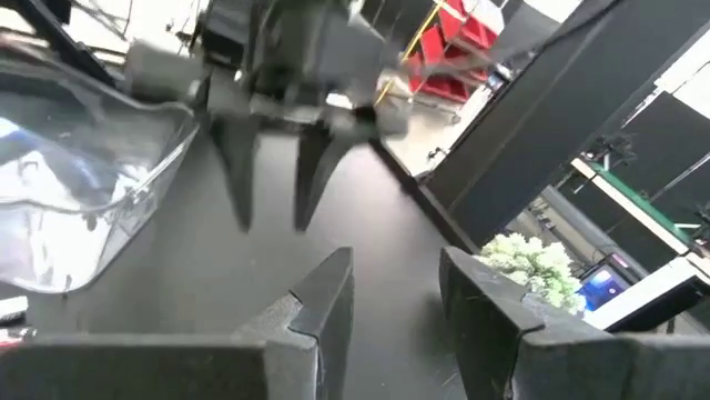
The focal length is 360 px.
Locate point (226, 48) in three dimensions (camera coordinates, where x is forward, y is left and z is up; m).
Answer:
(0.461, 0.169, 0.197)

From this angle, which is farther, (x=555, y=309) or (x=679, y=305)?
(x=679, y=305)

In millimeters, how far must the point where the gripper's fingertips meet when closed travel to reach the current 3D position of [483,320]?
38

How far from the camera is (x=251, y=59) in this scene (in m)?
0.22

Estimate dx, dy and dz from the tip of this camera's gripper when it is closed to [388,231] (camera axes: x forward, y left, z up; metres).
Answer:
(0.493, -0.041, -0.031)

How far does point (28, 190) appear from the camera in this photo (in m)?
0.32

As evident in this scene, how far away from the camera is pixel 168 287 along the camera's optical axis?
0.32 m

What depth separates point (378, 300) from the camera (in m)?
0.46

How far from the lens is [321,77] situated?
178 millimetres

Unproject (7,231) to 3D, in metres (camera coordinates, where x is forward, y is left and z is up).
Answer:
(0.288, 0.284, -0.024)

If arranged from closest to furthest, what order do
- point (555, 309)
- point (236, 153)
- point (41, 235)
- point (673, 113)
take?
point (555, 309), point (236, 153), point (41, 235), point (673, 113)

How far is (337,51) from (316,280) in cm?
13.5

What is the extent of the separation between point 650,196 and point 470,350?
10.717ft

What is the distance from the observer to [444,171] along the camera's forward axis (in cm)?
132.0

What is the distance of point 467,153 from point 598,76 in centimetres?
42.8

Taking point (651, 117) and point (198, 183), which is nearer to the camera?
point (198, 183)

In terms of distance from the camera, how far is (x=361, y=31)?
0.598ft

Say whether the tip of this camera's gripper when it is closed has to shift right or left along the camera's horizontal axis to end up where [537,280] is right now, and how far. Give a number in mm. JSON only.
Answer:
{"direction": "right", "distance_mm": 198}

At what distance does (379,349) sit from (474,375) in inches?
13.51

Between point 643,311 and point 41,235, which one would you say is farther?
point 643,311

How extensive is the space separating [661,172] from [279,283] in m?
3.09

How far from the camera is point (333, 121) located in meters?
0.24

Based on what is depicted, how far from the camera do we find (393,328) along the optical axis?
1.433 ft

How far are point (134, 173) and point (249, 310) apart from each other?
0.20 m

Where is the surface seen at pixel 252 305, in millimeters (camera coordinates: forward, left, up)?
(358, 105, -103)

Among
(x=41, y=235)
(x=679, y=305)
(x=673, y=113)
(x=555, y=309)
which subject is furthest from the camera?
(x=673, y=113)

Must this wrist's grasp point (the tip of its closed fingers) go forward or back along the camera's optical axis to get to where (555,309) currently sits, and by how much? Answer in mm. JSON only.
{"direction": "back", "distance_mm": 41}
